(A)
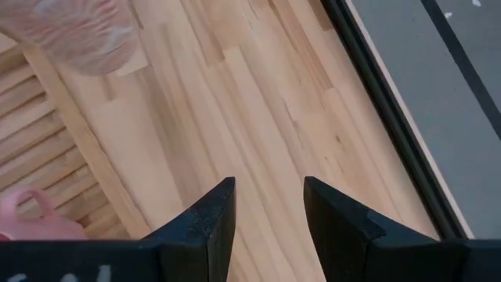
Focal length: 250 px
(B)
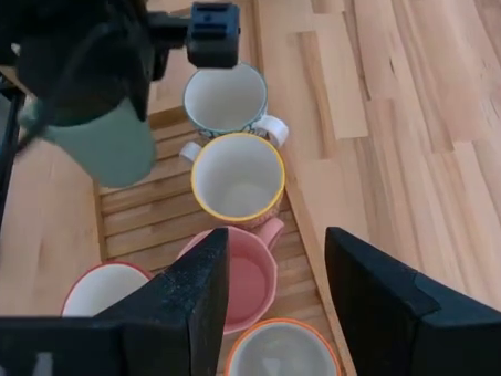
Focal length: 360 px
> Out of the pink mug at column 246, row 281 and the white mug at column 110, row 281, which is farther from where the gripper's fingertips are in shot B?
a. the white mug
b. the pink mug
b
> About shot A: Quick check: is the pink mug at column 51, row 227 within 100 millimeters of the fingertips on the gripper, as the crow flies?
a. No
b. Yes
a
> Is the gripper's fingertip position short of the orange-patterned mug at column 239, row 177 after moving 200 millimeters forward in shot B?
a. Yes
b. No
a
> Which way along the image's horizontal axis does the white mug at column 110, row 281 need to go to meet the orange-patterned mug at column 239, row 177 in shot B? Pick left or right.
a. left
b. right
b
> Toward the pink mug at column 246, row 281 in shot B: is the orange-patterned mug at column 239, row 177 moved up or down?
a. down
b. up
a
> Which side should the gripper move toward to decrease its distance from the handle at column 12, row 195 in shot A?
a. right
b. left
b
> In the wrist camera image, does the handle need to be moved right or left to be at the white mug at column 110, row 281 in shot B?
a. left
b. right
a
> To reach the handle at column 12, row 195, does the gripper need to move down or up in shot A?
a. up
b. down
b
